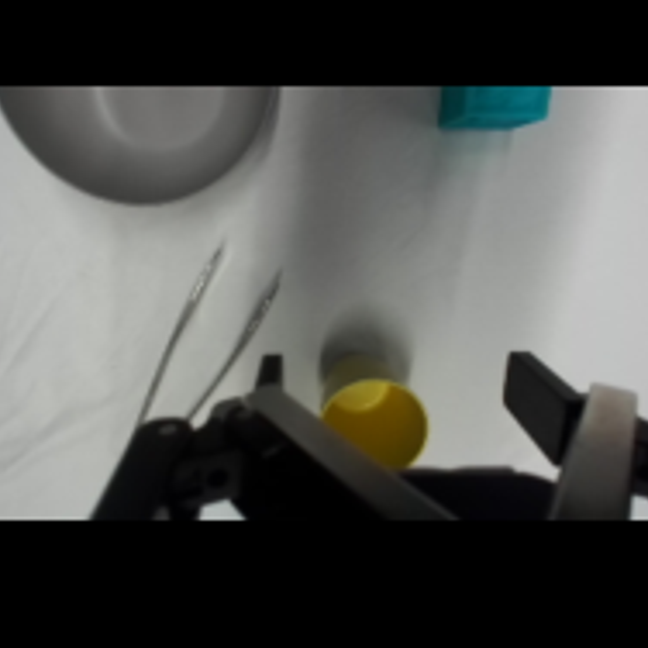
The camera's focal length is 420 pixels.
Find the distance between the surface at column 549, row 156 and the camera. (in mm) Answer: 326 millimetres
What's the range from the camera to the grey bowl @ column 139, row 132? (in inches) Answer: 11.9 inches
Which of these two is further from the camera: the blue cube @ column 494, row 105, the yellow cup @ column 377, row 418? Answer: the yellow cup
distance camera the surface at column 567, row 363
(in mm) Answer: 372 millimetres
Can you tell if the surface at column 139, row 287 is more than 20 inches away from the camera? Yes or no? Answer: no
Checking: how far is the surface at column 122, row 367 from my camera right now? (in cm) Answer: 35.4 centimetres
